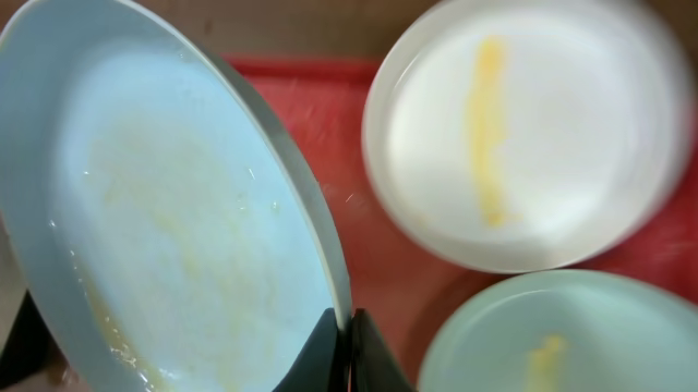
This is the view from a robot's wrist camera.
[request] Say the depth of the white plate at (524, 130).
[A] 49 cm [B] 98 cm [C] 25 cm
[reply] C
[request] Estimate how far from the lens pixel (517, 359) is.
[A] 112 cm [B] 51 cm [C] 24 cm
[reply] C
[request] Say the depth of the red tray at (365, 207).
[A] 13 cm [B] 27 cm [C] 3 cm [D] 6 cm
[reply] B
